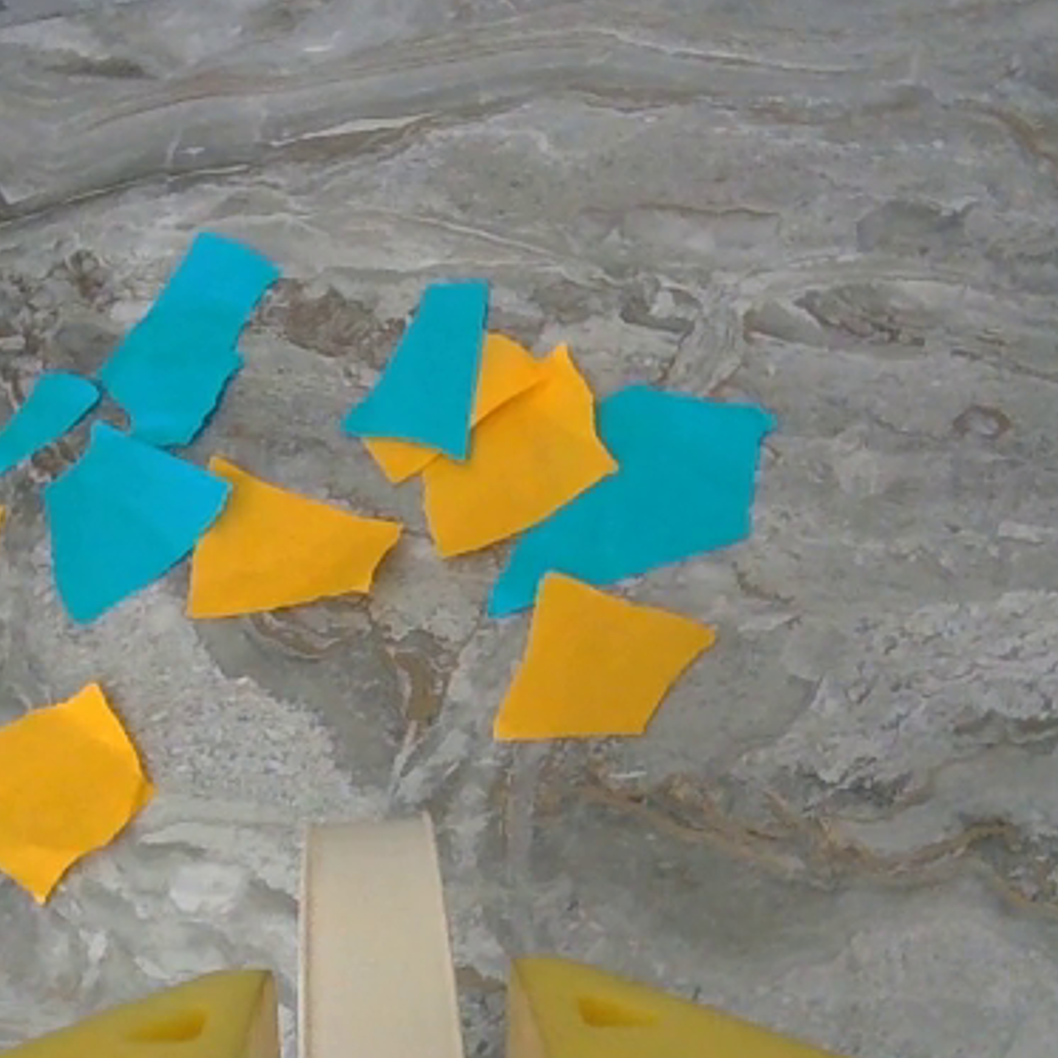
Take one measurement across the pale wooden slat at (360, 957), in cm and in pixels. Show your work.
Physical size ≈ 2.2 cm
Opposite edges: (302, 957), (452, 957)
Size in the image = 452 − 302 = 150 px
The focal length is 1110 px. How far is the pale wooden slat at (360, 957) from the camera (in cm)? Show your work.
Distance = focal length × physical size / size in the image = 1110 × 2.2 / 150 = 16.3 cm
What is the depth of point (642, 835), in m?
0.294
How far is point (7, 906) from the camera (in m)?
0.340
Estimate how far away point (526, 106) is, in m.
0.425
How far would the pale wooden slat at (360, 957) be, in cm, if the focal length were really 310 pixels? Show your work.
Distance = focal length × physical size / size in the image = 310 × 2.2 / 150 = 4.5 cm
